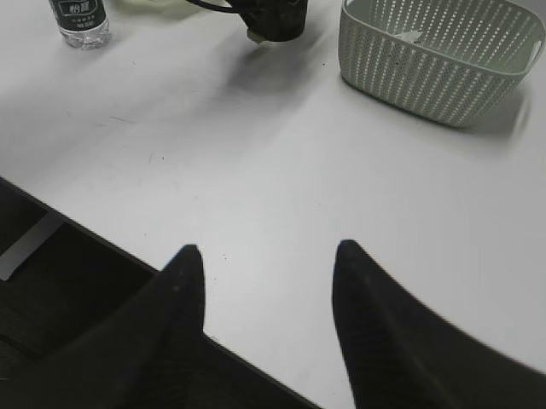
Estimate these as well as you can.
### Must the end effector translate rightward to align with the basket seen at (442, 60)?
yes

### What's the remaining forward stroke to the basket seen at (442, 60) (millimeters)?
about 319 millimeters

